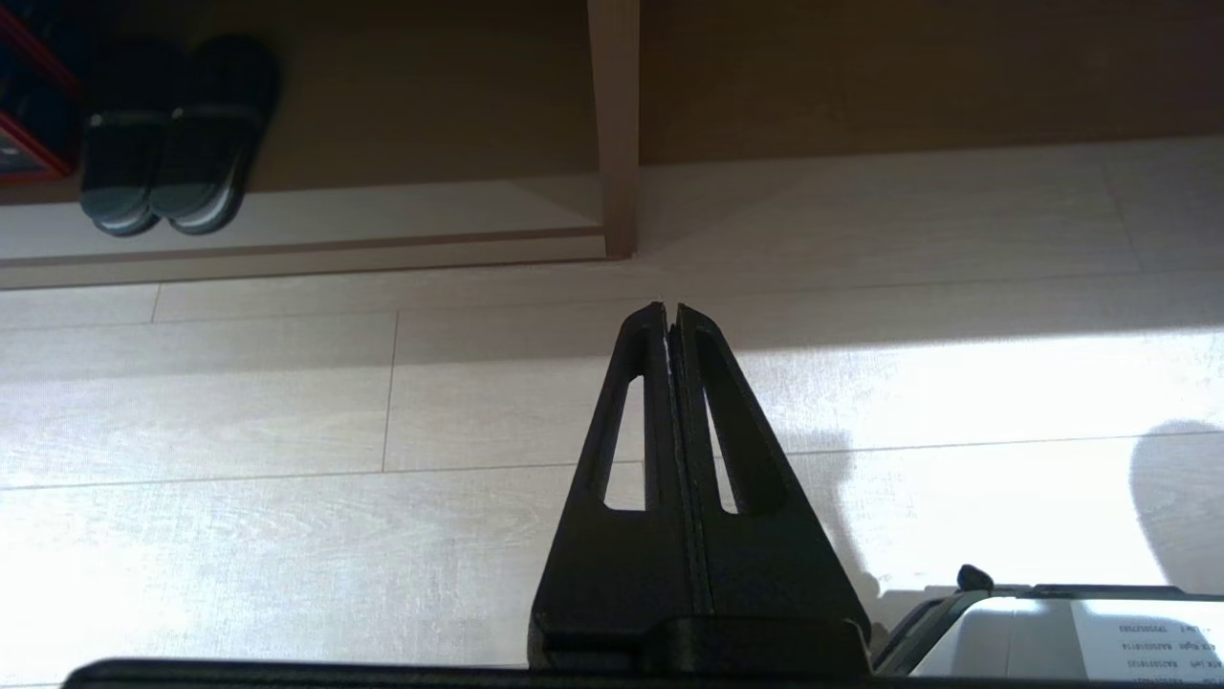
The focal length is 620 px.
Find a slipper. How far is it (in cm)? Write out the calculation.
Location: (231, 89)
Endpoints: (172, 121), (257, 148)
Size in pixels = √((257 - 172)² + (148 - 121)²) = 89 px
Real size ≈ 9.9 cm
Distance from the camera = focal length · real size / size in pixels = 620 · 9.9 / 89 = 69.0 cm
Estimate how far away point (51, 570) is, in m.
0.657
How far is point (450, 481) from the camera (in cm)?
68.0
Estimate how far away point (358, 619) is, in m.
0.633
